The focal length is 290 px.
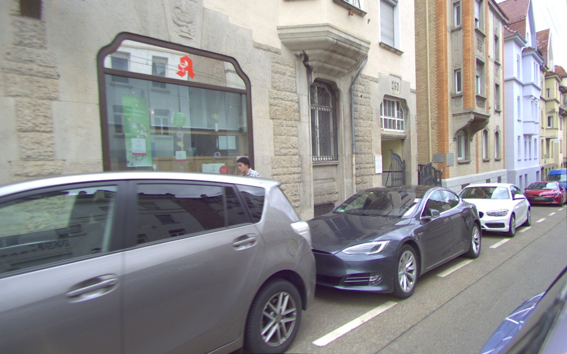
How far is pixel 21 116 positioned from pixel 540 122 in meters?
36.0

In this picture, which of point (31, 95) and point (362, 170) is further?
point (362, 170)

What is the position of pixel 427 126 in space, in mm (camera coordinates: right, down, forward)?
(7407, -2282, 14707)

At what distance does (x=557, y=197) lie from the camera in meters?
16.1

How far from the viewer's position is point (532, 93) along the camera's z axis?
995 inches

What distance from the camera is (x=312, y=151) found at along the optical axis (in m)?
8.33

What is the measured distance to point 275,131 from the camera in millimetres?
7085

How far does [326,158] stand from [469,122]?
32.5 feet

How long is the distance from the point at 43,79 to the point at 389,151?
38.2 ft

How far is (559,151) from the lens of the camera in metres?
41.6

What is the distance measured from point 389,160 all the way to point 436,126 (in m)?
3.83

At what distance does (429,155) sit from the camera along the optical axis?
1468cm

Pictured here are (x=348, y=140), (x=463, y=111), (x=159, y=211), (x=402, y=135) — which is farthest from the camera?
(x=463, y=111)

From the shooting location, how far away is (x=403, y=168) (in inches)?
477

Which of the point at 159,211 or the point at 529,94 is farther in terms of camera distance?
the point at 529,94

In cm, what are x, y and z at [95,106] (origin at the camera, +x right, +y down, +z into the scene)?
(-293, -103, 467)

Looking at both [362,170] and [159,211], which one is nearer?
[159,211]

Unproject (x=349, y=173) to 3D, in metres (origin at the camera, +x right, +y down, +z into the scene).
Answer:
(2.14, -0.01, 9.01)

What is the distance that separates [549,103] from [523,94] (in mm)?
13237

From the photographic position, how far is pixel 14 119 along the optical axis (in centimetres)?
404

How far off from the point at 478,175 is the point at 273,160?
1515 centimetres

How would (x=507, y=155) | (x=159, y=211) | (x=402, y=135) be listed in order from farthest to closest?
(x=507, y=155)
(x=402, y=135)
(x=159, y=211)

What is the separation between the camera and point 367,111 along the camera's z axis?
31.8 feet
